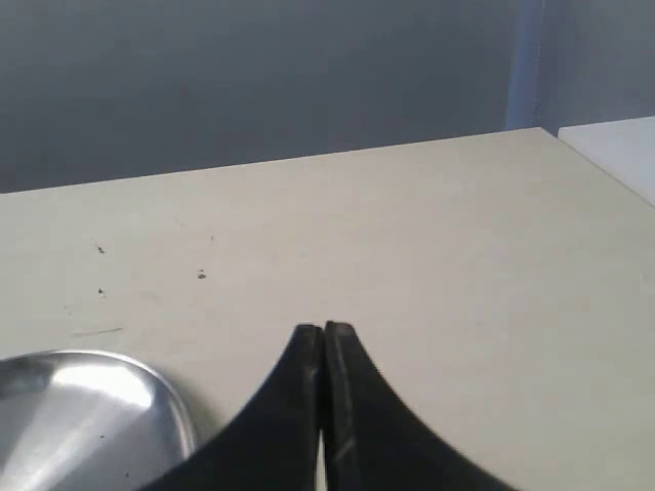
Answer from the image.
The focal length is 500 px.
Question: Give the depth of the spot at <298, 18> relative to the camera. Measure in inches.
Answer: Roughly 29.6 in.

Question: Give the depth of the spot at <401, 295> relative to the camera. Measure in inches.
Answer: Roughly 17.3 in.

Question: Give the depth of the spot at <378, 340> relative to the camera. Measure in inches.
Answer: Roughly 15.7 in.

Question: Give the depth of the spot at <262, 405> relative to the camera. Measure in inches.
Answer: Roughly 3.2 in.

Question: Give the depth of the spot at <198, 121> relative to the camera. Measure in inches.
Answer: Roughly 31.8 in.

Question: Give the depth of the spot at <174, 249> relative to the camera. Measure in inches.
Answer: Roughly 20.9 in.

